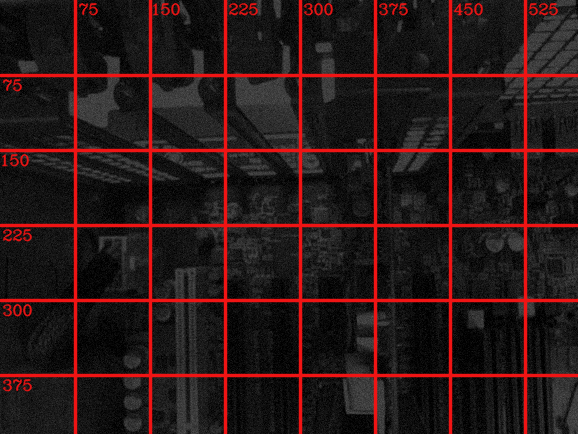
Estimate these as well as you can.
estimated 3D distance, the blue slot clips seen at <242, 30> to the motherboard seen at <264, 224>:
13 centimetres
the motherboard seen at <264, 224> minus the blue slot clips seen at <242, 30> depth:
12 centimetres
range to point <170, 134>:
14 centimetres
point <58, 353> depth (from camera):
16 centimetres
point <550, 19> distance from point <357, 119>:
5 centimetres
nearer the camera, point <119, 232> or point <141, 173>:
Point <141, 173>
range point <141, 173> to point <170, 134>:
7 centimetres
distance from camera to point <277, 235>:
22 centimetres
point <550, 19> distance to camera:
11 centimetres
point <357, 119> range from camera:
12 centimetres
